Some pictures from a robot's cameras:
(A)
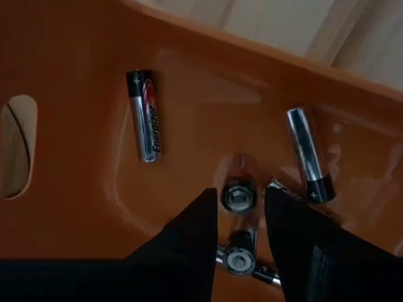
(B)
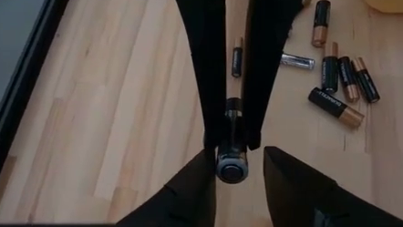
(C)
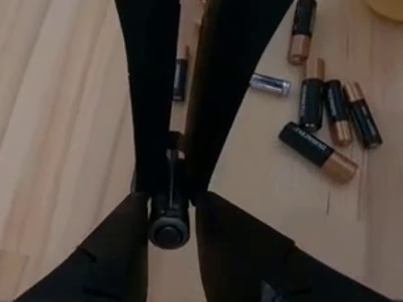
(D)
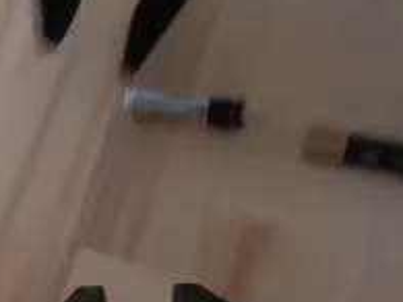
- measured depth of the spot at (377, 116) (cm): 23.7
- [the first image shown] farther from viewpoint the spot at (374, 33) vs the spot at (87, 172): spot at (87, 172)
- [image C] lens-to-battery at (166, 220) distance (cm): 10.2
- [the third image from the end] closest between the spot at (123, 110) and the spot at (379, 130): spot at (379, 130)
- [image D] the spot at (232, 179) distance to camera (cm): 23.9
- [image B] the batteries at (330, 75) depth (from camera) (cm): 26.4
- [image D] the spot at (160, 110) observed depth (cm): 25.1
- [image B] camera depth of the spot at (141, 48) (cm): 35.4
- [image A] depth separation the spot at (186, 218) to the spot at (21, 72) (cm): 2.4
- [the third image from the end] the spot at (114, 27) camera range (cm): 37.9
